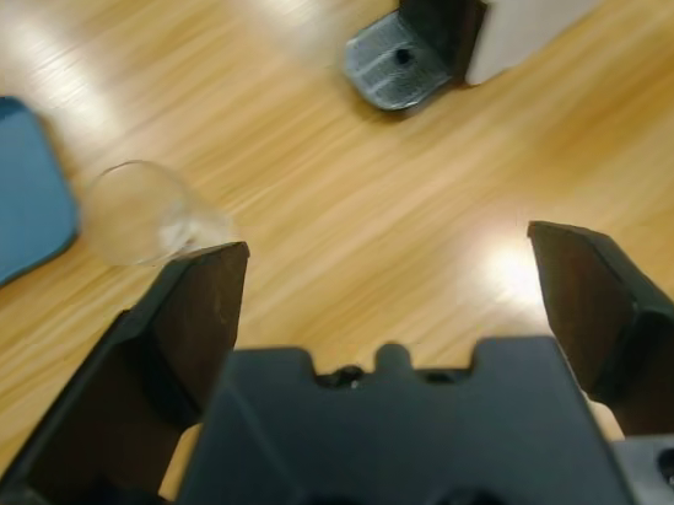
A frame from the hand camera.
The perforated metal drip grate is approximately 0.074 m in width.
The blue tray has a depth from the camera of 0.321 m.
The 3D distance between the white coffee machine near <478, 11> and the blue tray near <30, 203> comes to 0.410 m.
